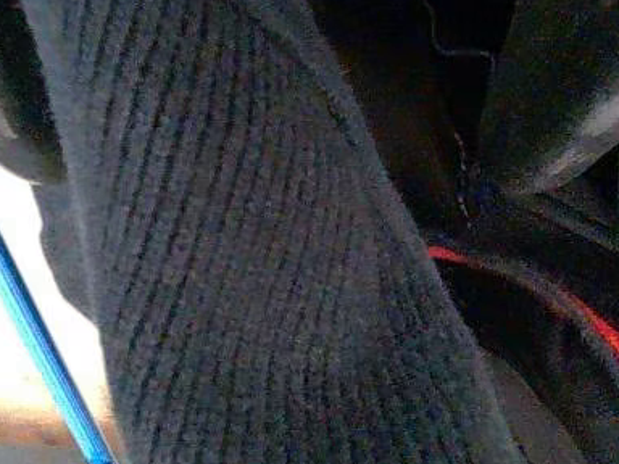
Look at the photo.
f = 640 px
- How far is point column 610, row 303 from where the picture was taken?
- The camera is 10.8 cm from point column 610, row 303.
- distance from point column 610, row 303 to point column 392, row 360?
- Just about 6.2 cm.
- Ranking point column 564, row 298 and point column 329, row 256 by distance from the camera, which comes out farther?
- It's point column 564, row 298.
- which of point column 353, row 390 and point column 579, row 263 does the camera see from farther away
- Point column 579, row 263 lies farther out.
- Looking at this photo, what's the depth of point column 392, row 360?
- Approximately 6.3 cm.
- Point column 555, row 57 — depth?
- It's 7.4 cm away.
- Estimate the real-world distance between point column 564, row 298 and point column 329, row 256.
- Somewhere around 5.9 cm.
